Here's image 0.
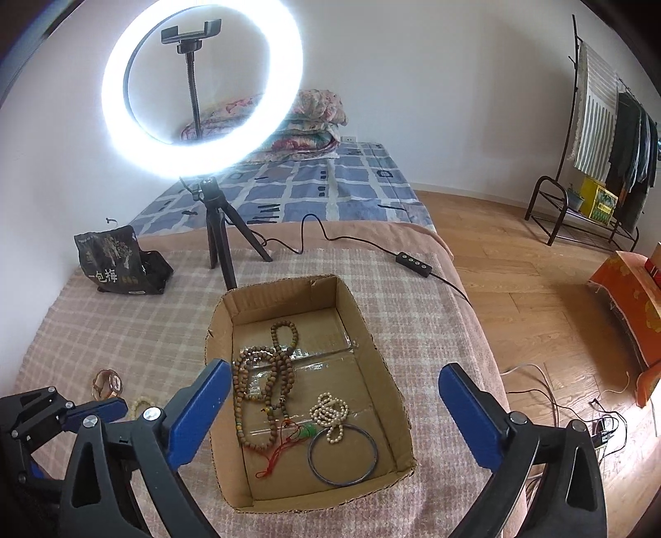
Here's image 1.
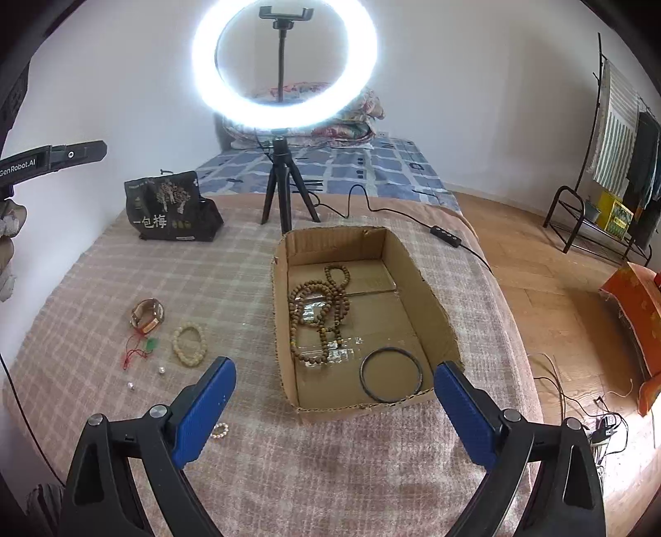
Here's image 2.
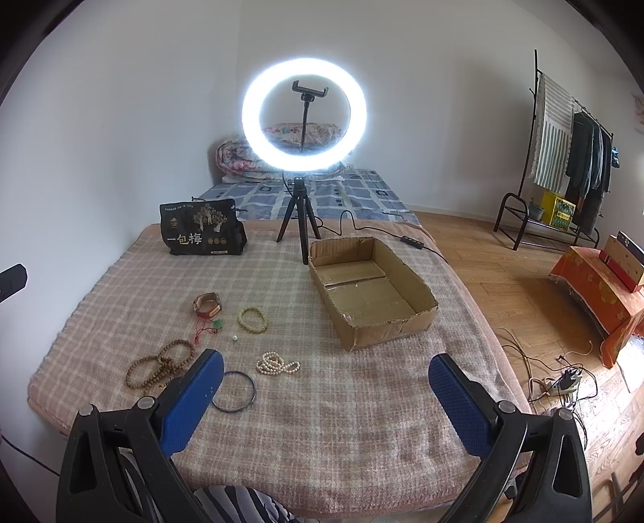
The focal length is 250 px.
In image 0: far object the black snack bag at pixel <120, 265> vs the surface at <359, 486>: black snack bag at pixel <120, 265>
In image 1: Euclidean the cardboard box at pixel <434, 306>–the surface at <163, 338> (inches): 14
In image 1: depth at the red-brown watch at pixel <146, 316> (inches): 13
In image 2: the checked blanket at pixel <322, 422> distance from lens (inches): 11
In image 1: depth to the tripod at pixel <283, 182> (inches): 15
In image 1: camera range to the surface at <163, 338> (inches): 12
